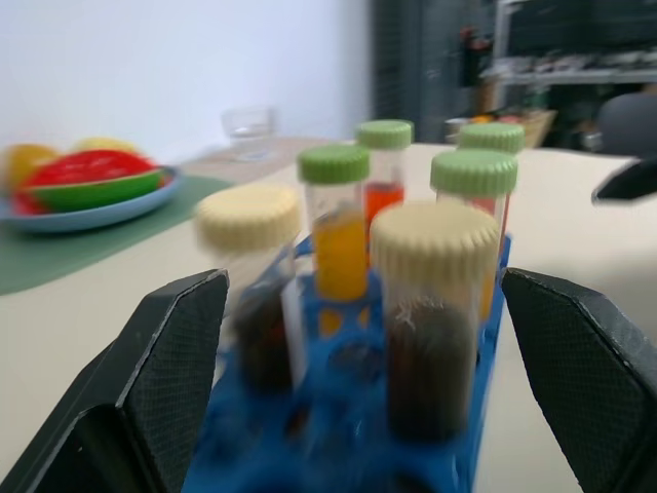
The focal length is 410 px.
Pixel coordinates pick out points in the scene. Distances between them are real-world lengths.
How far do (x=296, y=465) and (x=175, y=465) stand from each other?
0.069 metres

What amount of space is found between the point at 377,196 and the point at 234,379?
0.145 metres

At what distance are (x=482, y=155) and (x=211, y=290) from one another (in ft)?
0.432

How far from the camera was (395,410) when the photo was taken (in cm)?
13.4

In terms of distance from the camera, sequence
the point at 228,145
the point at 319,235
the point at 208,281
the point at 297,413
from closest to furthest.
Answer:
the point at 208,281, the point at 297,413, the point at 319,235, the point at 228,145

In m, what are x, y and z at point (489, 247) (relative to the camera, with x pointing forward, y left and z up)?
(0.108, -0.042, 0.000)

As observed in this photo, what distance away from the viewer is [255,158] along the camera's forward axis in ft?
2.223

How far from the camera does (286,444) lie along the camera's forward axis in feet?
0.443

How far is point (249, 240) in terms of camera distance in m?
0.124

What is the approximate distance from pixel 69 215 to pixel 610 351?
428 mm

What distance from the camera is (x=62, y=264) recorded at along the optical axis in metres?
0.362

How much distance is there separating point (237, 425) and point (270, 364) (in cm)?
2.4

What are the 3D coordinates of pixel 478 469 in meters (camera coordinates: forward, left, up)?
(0.159, -0.059, -0.088)

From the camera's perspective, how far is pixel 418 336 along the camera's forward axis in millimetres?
118

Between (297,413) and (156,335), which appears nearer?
(156,335)

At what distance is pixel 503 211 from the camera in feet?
0.571

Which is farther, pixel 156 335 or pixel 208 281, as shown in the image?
pixel 208 281

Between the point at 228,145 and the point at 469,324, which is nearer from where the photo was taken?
the point at 469,324

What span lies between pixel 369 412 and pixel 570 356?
0.284 feet

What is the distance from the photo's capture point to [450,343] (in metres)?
0.118

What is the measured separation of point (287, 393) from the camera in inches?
6.01

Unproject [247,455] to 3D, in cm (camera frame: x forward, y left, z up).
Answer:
(13.2, 2.7, -6.8)

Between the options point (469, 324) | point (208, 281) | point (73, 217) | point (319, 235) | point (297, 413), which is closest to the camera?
point (208, 281)
